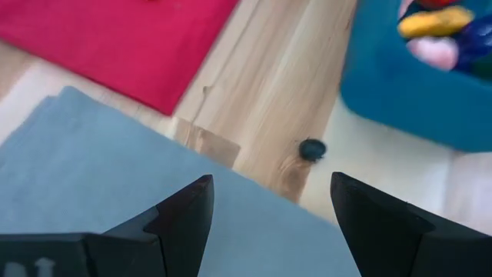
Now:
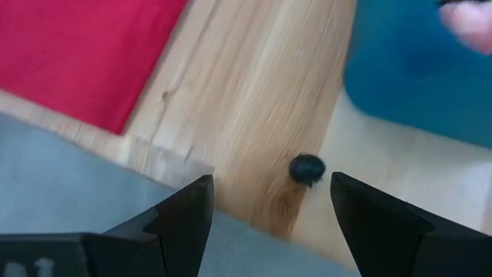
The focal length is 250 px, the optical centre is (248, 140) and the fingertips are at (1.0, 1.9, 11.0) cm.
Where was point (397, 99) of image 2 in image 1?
[379, 101]
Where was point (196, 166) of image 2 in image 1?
[227, 144]
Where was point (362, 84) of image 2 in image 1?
[354, 90]
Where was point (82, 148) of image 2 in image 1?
[141, 123]
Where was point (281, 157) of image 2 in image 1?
[293, 141]
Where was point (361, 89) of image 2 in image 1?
[353, 94]
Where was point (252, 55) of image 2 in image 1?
[271, 66]
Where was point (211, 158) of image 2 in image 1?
[238, 139]
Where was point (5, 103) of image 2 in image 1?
[82, 87]
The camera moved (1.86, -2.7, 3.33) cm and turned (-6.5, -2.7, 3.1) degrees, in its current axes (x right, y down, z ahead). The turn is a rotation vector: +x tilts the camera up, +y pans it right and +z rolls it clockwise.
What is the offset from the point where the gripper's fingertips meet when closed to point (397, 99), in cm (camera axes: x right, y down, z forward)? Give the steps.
In image 1: (379, 101)
Lens distortion: small
With the camera's turn undone = (379, 101) rotated by (6.5, 2.7, -3.1) degrees = (395, 62)
Shift in y = 62 − 99 = -37 px
Pixels from centre = 62 − 140 = -78 px
Depth = (focal length × move down − pixels from centre × move ahead) ÷ shift = (250 × (-2.7) − (-78) × 3.33) ÷ (-37) = (-675 − (-259.74)) ÷ (-37) = -415.26 ÷ (-37) = 11.2 cm
Right of the camera = (x − centre x) × depth ÷ focal length = (397 − 248) × 11.2 ÷ 250 = 6.7 cm
Down from the camera = (y − centre y) × depth ÷ focal length = (99 − 140) × 11.2 ÷ 250 = -1.8 cm
Offset = (right, down, depth) − fingertips = (6.7, -1.8, 11.2) − (1.0, 1.9, 11.0) = (5.7, -3.7, 0.2) cm
Between the fingers? no
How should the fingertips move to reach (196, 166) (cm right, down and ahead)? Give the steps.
In image 1: (227, 144)
Lens distortion: small
With the camera's turn undone = (227, 144) rotated by (6.5, 2.7, -3.1) degrees = (238, 116)
Shift in y = 116 − 166 = -50 px
Pixels from centre = 116 − 140 = -24 px
Depth = (focal length × move down − pixels from centre × move ahead) ÷ shift = (250 × (-2.7) − (-24) × 3.33) ÷ (-50) = (-675 − (-79.92)) ÷ (-50) = -595.08 ÷ (-50) = 11.9 cm
Right of the camera = (x − centre x) × depth ÷ focal length = (196 − 248) × 11.9 ÷ 250 = -2.5 cm
Down from the camera = (y − centre y) × depth ÷ focal length = (166 − 140) × 11.9 ÷ 250 = 1.2 cm
Offset = (right, down, depth) − fingertips = (-2.5, 1.2, 11.9) − (1.0, 1.9, 11.0) = (-3.5, -0.7, 0.9) cm
Between the fingers? maybe
